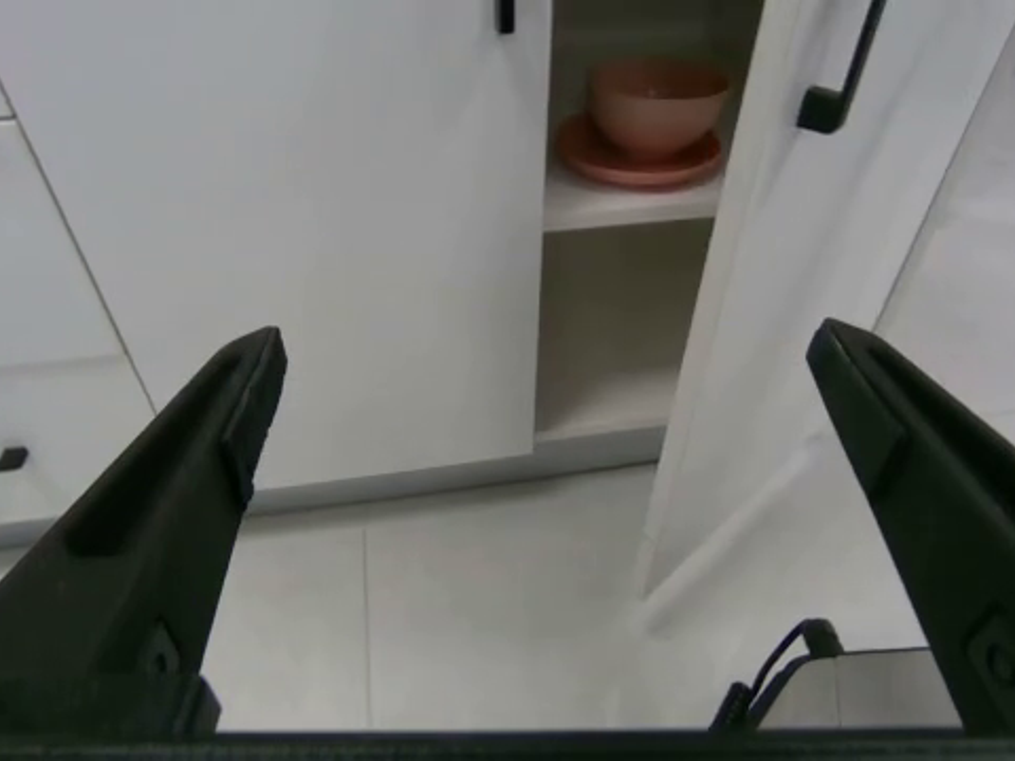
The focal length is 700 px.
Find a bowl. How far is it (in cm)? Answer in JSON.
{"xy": [629, 113], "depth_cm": 65.4}
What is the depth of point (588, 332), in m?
0.924
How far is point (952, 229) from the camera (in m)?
1.361
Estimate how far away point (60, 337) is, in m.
0.603
